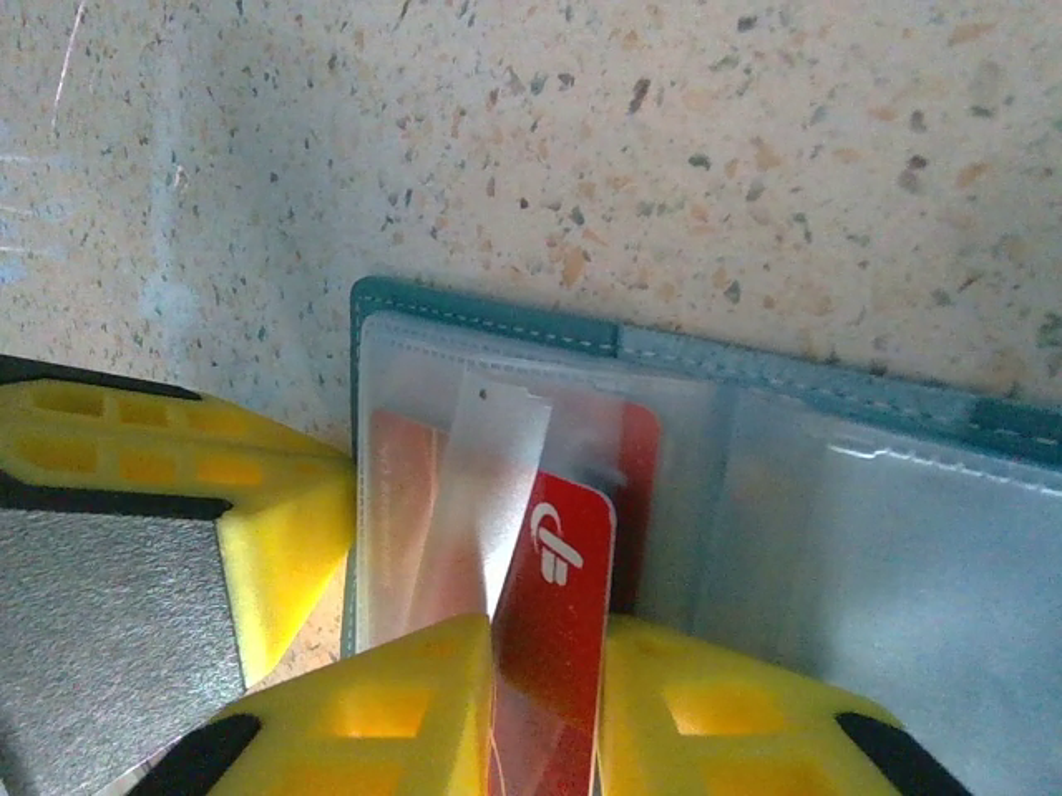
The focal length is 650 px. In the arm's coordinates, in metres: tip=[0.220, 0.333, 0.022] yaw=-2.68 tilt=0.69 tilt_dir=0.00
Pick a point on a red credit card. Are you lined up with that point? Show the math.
Red credit card: pixel (548, 630)
Going straight down, the gripper lands at: (543, 645)
Gap right in the picture ~ 0.003 m
Gap up in the picture ~ 0.004 m
Picture right, in the arm's axes = (cos(yaw), sin(yaw)) = (cos(-2.68), sin(-2.68)) = (-0.895, -0.445)
Picture up, in the arm's axes = (-sin(yaw), cos(yaw)) = (0.445, -0.895)
Move = gap right * picture right + gap up * picture up = 0.003 * (-0.895, -0.445) + 0.004 * (0.445, -0.895) = (-0.001, -0.005) m
Goal = tip + move = (0.220, 0.333) + (-0.001, -0.005) = (0.219, 0.328) m
Distance to move = sqrt((-0.001)**2 + (-0.005)**2) = 0.005 m
Lined up (within 0.02 m)? 0.005 < 0.02, so yes
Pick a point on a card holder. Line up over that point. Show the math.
Card holder: pixel (853, 529)
Going straight down, the gripper lands at: (543, 645)
Gap right in the picture ~ 0.038 m
Gap up in the picture ~ 0.022 m
Picture right, in the arm's axes = (cos(yaw), sin(yaw)) = (cos(-2.68), sin(-2.68)) = (-0.895, -0.445)
Picture up, in the arm's axes = (-sin(yaw), cos(yaw)) = (0.445, -0.895)
Move = gap right * picture right + gap up * picture up = 0.038 * (-0.895, -0.445) + 0.022 * (0.445, -0.895) = (-0.024, -0.037) m
Goal = tip + move = (0.220, 0.333) + (-0.024, -0.037) = (0.196, 0.296) m
Distance to move = sqrt((-0.024)**2 + (-0.037)**2) = 0.044 m
Lined up before the move (within 0.02 m)? 0.044 >= 0.02, so no
